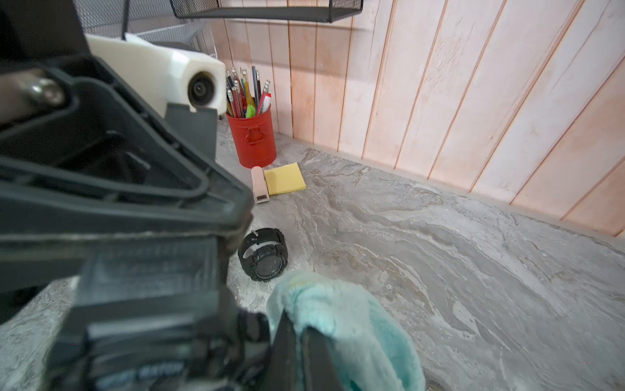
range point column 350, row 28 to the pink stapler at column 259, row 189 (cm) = 33
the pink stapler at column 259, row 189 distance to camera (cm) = 42
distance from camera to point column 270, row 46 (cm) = 52
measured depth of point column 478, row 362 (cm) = 24
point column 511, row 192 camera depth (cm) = 40
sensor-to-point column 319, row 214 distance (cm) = 40
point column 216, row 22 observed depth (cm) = 57
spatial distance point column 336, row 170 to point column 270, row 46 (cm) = 32
